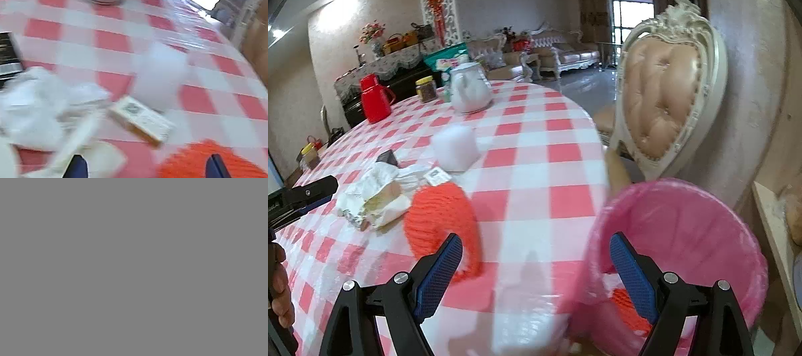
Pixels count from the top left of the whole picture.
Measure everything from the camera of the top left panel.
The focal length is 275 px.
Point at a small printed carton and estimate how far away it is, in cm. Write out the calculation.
Pixel: (143, 120)
Edges: (114, 102), (168, 136)
Size in the image = √((168 - 114)² + (136 - 102)²) = 64 px
Real size ≈ 7.1 cm
Depth = focal length · real size / size in the image = 275 · 7.1 / 64 = 30.5 cm
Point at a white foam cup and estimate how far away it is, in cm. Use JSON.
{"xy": [159, 79], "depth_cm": 30.7}
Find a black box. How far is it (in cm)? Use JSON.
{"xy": [1, 61], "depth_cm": 25.7}
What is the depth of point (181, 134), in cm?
32.8
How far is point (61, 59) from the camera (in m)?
0.356
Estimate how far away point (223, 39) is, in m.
0.609
